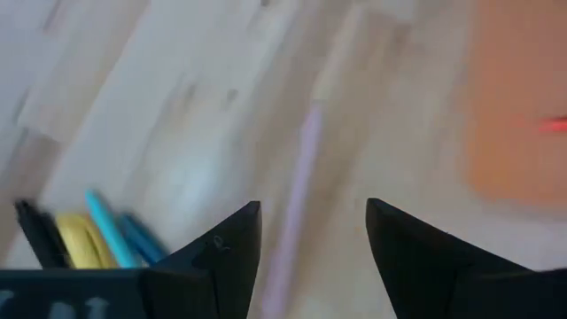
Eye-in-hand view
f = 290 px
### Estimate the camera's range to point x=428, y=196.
19.0 cm.

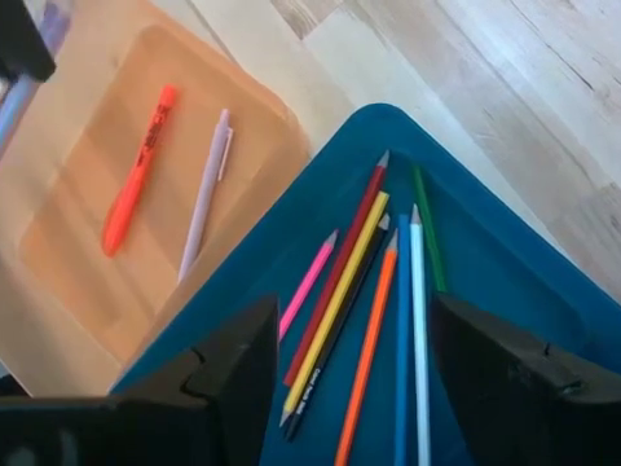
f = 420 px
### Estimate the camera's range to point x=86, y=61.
33.9 cm.

